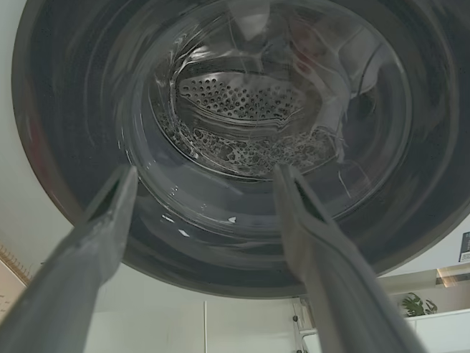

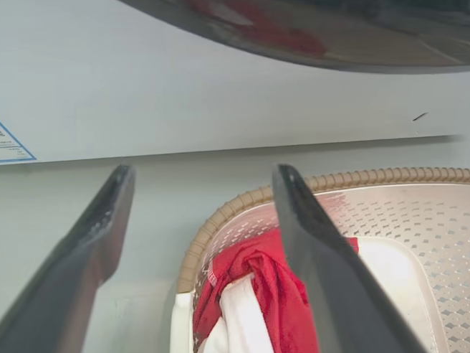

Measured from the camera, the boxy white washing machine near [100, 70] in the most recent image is 0.206 meters away.
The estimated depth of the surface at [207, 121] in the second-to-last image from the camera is 0.423 meters.
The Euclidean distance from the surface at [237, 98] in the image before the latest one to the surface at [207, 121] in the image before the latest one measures 0.048 meters.
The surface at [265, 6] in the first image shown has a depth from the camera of 0.312 meters.
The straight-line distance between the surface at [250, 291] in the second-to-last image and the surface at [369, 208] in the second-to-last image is 0.197 meters.
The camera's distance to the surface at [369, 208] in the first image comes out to 0.428 meters.
